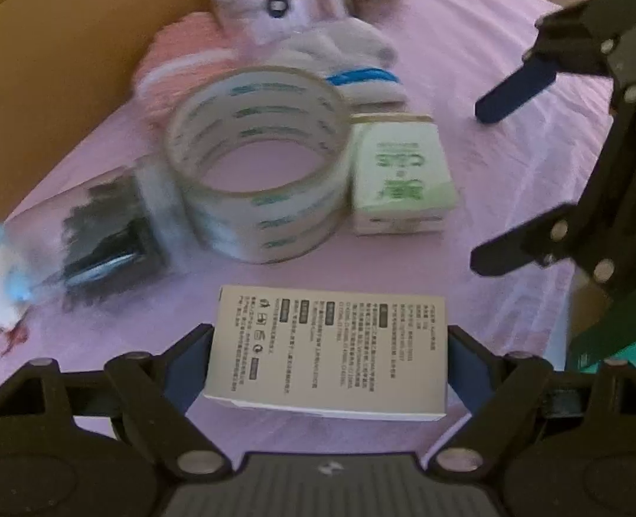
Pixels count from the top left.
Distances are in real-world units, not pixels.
Q: How far does the spot at pixel (285, 326) sit from the spot at pixel (450, 184)? No need to be exact.
A: 4 inches
Q: Would you say the spot at pixel (303, 363) sits under 3 inches away from the camera? (yes/no)
A: no
Q: Which is at a greater distance from the camera, the spot at pixel (22, 309) or the spot at pixel (283, 380)?
A: the spot at pixel (22, 309)
Q: How much depth separates the spot at pixel (285, 326) from the spot at pixel (556, 272)? No need to be exact.
A: 2 inches
Q: Determine the distance from the spot at pixel (22, 309) to the spot at pixel (283, 380). No need to be exact.
A: 5 inches
Q: depth of the spot at pixel (29, 150)
No need to be exact.
A: 8 inches
Q: Let me know the depth of the spot at pixel (450, 184). No need to be exact.
A: 8 inches
